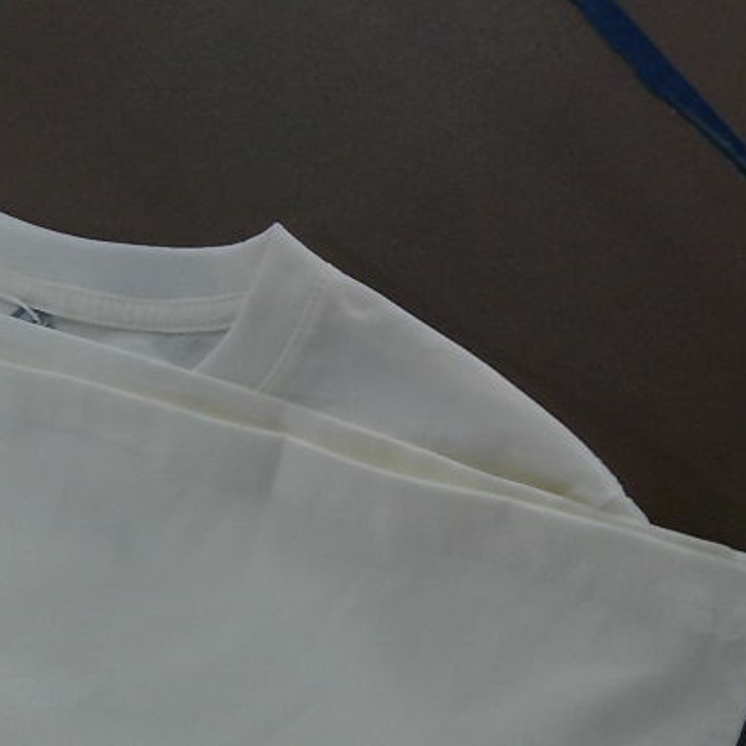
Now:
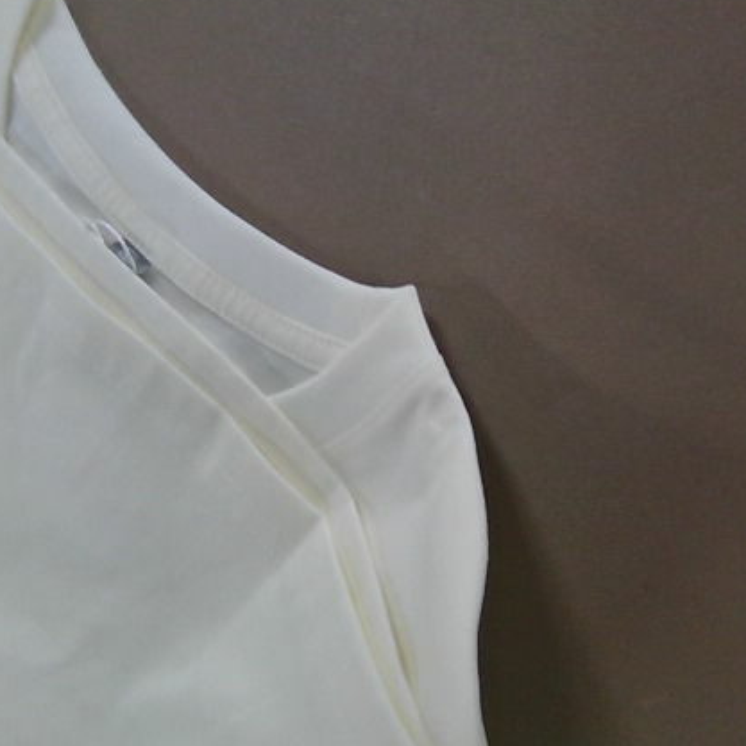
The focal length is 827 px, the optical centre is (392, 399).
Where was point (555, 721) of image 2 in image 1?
out of view
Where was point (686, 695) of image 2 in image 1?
out of view
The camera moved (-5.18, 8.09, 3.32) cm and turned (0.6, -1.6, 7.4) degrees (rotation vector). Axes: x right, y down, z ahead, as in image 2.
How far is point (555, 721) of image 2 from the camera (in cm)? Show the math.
Match in image 1: out of view, so can't triangulate
Depth ≈ 22.5 cm
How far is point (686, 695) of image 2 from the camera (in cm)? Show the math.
Match in image 1: out of view, so can't triangulate
Depth ≈ 21.7 cm
